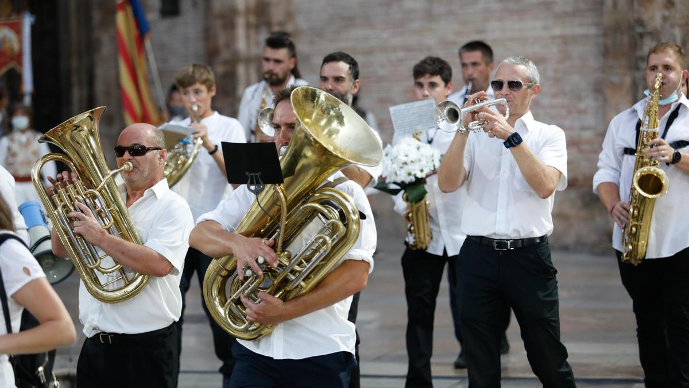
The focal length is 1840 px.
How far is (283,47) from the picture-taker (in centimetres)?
1383

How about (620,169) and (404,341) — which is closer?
(620,169)

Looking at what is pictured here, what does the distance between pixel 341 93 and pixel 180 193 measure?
2080 mm

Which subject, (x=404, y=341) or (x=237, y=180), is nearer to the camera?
(x=237, y=180)

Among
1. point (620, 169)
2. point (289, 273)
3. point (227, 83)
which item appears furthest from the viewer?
point (227, 83)

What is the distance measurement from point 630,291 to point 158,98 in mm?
19975

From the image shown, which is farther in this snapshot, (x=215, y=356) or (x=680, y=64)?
(x=215, y=356)

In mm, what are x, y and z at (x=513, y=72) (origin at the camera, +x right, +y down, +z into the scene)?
(865, -622, 9433)

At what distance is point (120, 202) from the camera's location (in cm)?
861

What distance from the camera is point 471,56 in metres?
14.5

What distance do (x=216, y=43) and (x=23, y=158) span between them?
23.4 feet

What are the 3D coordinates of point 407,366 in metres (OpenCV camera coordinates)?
(0.46, 1.27, 13.58)

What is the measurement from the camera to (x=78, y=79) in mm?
32590

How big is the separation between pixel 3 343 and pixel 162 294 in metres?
2.76

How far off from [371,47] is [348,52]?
69cm

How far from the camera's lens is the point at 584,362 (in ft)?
43.2

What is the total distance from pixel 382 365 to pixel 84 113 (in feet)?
16.7

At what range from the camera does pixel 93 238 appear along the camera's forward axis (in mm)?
8249

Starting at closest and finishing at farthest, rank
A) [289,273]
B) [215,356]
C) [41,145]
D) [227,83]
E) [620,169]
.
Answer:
[289,273] → [620,169] → [215,356] → [41,145] → [227,83]

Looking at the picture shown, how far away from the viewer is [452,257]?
12.3 m

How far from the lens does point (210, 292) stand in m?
7.73

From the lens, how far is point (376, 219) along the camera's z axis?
2648cm

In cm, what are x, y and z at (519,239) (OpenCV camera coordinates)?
(89, 23, 932)
